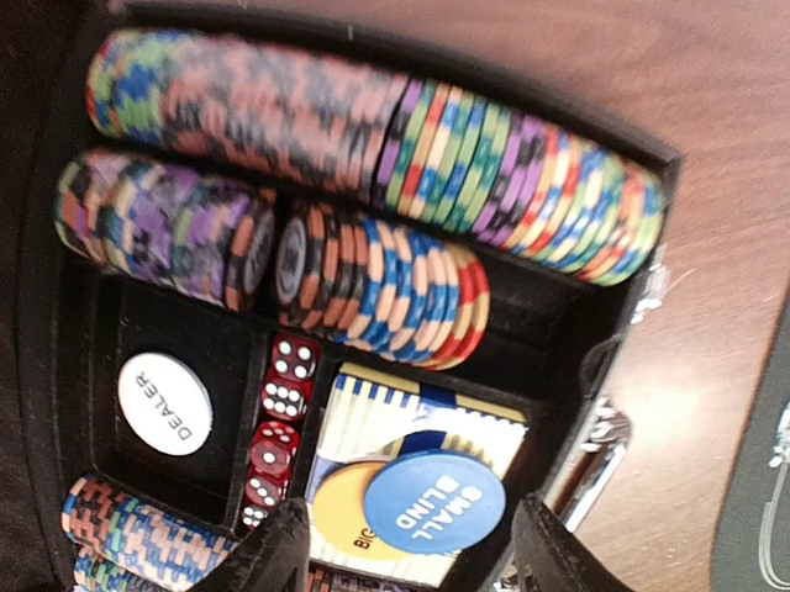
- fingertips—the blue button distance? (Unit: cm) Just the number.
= 4.0
